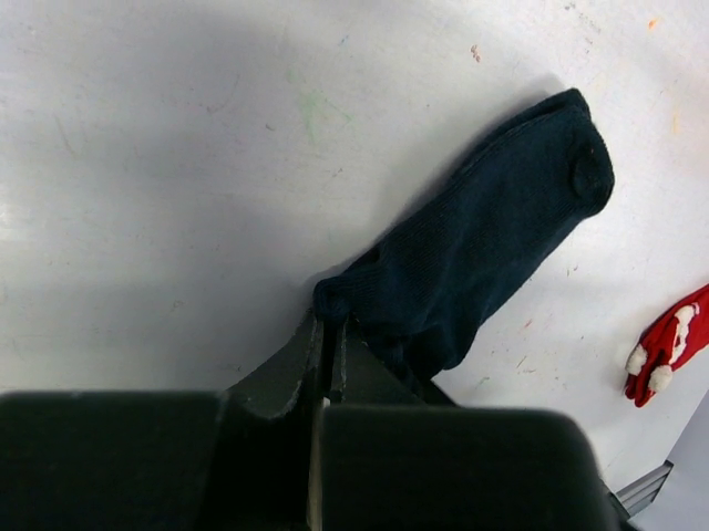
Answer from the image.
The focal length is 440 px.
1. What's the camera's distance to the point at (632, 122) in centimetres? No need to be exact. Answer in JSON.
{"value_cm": 21}
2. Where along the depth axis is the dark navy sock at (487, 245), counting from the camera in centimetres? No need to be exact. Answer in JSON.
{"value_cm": 17}
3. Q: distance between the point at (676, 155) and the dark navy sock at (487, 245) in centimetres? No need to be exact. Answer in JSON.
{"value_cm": 17}
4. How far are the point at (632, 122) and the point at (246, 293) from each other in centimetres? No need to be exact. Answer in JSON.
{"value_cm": 20}
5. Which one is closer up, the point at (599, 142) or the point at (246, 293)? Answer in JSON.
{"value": "point at (246, 293)"}
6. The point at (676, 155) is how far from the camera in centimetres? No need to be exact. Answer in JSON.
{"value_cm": 25}
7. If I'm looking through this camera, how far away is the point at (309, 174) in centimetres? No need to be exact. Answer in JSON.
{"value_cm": 13}
